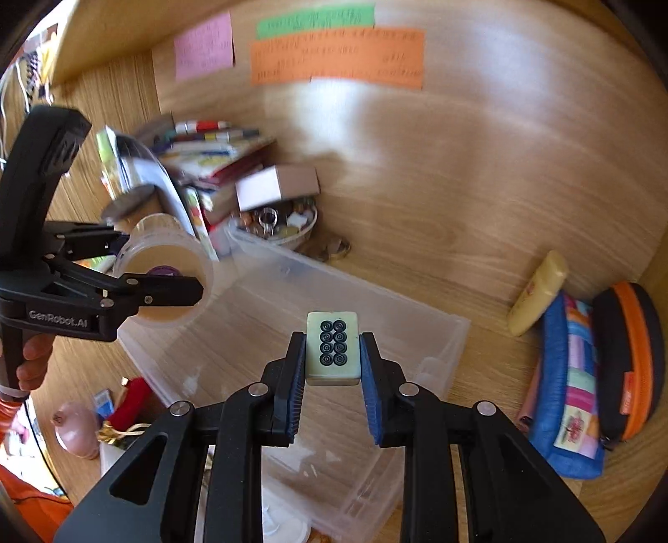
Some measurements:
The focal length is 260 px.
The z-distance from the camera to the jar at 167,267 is 13.0 centimetres.
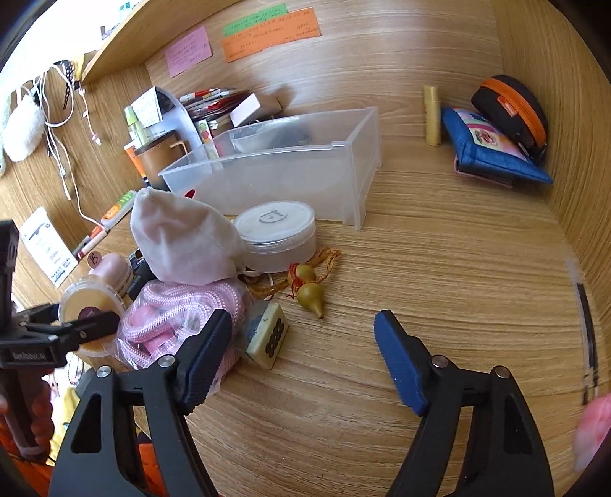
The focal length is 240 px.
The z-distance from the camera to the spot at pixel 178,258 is 13.5 centimetres.
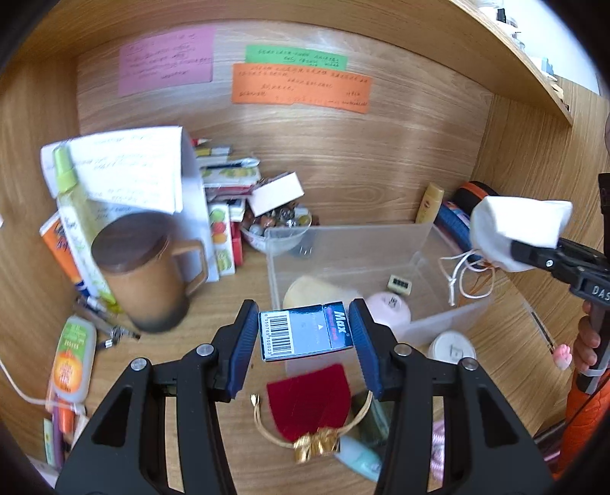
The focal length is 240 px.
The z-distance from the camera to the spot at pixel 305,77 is 27.0 centimetres.
